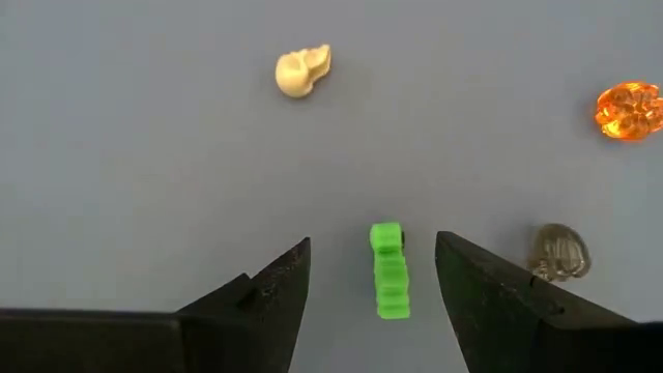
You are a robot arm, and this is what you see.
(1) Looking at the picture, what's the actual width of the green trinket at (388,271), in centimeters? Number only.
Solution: 1.2
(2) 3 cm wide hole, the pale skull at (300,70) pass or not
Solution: yes
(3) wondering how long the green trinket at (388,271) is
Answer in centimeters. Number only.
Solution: 3.4
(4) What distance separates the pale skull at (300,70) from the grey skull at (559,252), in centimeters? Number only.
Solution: 11.5
